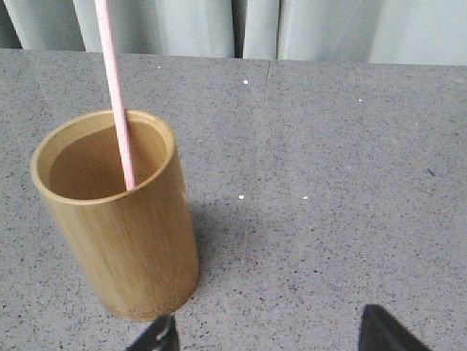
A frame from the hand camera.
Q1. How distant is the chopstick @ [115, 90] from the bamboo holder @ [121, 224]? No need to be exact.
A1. about 3 inches

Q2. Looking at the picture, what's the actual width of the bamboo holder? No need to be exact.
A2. about 3 inches

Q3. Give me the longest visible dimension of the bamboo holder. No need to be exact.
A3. about 6 inches

